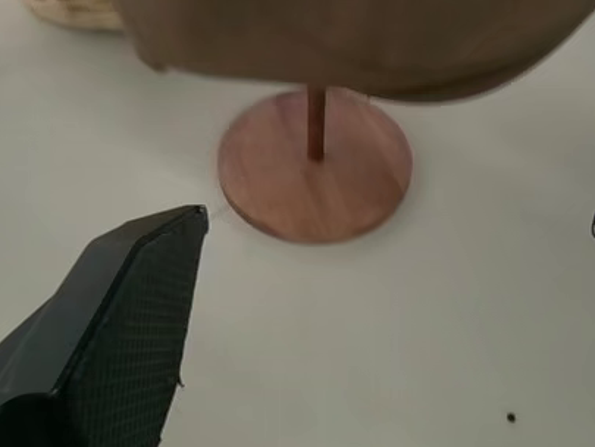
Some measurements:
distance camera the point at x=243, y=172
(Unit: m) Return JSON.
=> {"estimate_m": 0.380}
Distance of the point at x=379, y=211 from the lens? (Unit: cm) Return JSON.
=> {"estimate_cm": 36.6}
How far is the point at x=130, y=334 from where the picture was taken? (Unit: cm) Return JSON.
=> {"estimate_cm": 7.4}
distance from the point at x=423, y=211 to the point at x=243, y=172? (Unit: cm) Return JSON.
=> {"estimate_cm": 12.0}
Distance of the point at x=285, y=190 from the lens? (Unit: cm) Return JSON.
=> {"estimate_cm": 37.3}
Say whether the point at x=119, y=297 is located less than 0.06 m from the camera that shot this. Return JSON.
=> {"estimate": false}
